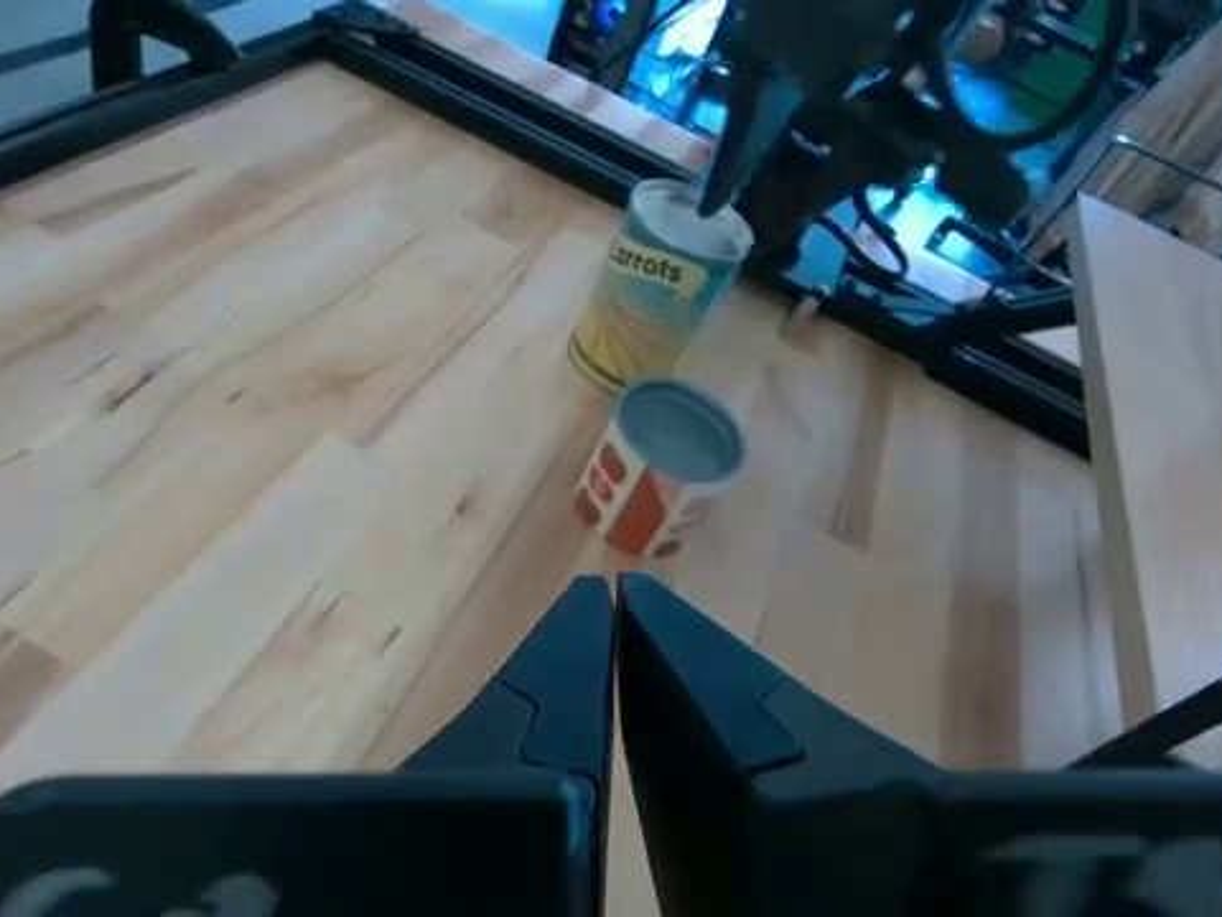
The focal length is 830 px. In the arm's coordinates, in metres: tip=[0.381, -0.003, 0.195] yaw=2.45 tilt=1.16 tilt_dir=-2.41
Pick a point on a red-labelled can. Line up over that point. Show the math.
Red-labelled can: pixel (670, 454)
Where the gripper would land: below the image
Gap right in the image ≈ 0.097 m
Gap up in the image ≈ 0.195 m
Image right, in the arm's axes = (cos(yaw), sin(yaw)) = (cos(2.45), sin(2.45)) = (-0.770, 0.638)
Image up, in the arm's axes = (-sin(yaw), cos(yaw)) = (-0.638, -0.770)
Move = gap right × image right + gap up × image up = 0.097 × (-0.770, 0.638) + 0.195 × (-0.638, -0.770) = (-0.199, -0.088) m
New position = tip + move = (0.381, -0.003) + (-0.199, -0.088) = (0.182, -0.091) m
Distance to move = √((-0.199)² + (-0.088)²) = 0.218 m
Lined up already (within 0.02 m)? 0.218 ≥ 0.02, so no
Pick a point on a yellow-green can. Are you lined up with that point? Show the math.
Yellow-green can: pixel (675, 253)
Where the gripper would land: below the image
Gap right in the image ≈ 0.092 m
Gap up in the image ≈ 0.292 m
Image right, in the arm's axes = (cos(yaw), sin(yaw)) = (cos(2.45), sin(2.45)) = (-0.770, 0.638)
Image up, in the arm's axes = (-sin(yaw), cos(yaw)) = (-0.638, -0.770)
Move = gap right × image right + gap up × image up = 0.092 × (-0.770, 0.638) + 0.292 × (-0.638, -0.770) = (-0.257, -0.166) m
New position = tip + move = (0.381, -0.003) + (-0.257, -0.166) = (0.124, -0.169) m
Distance to move = √((-0.257)² + (-0.166)²) = 0.306 m
Lined up (within 0.02 m)? 0.306 ≥ 0.02, so no
